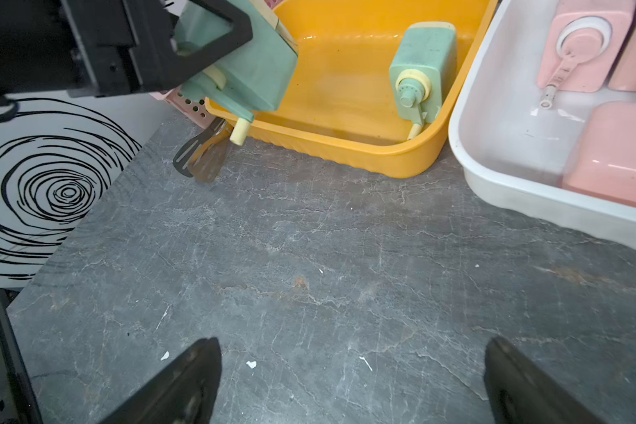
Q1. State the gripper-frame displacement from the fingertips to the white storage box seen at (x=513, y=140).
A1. 16.2 cm to the right, 1.0 cm up, 20.9 cm forward.

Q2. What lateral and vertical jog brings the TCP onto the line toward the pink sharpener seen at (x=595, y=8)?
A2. 19.5 cm to the right, 11.4 cm up.

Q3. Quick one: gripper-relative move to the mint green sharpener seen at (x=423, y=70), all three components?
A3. 6.7 cm to the right, 7.0 cm up, 22.2 cm forward.

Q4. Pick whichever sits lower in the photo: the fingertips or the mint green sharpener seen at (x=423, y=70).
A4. The fingertips.

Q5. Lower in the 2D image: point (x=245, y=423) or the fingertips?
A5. Point (x=245, y=423).

